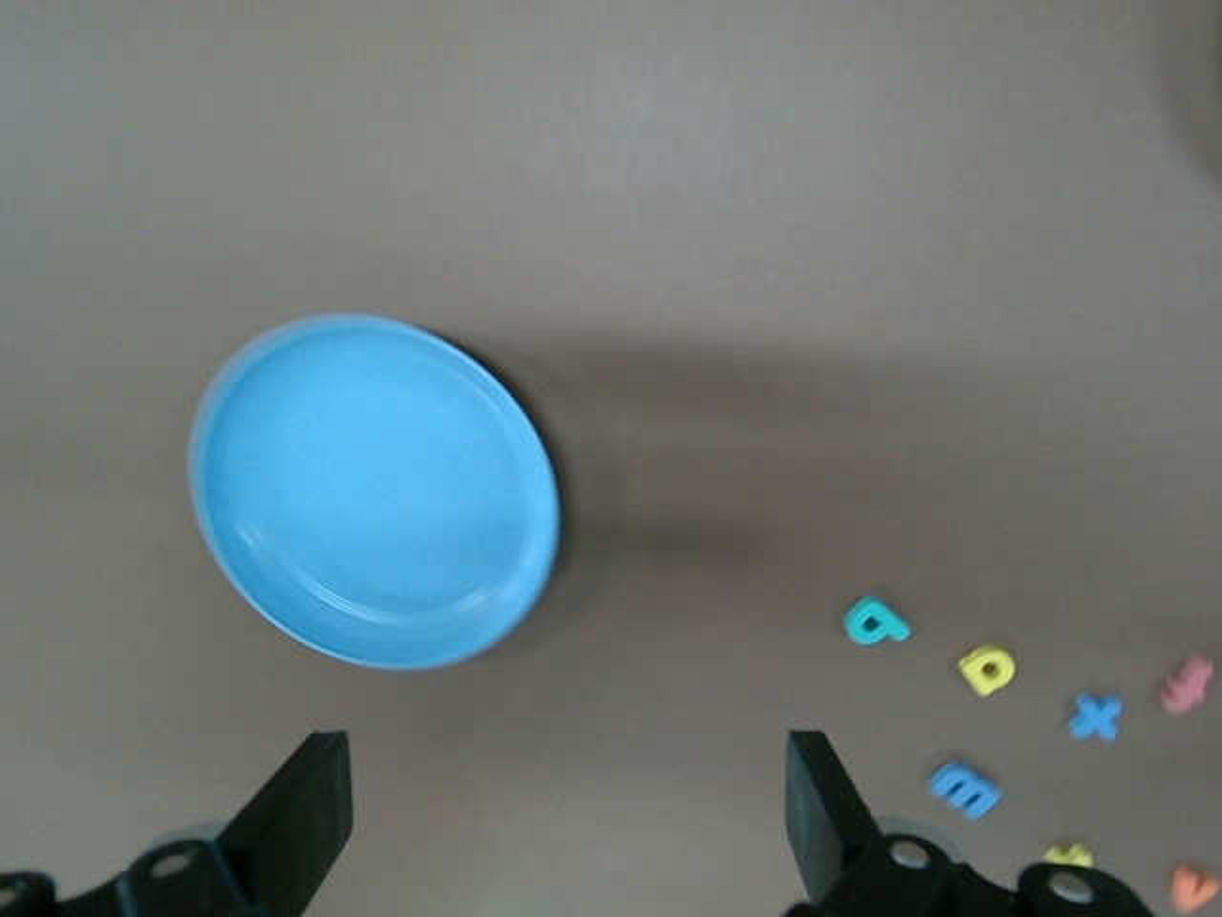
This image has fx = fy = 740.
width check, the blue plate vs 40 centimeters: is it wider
No
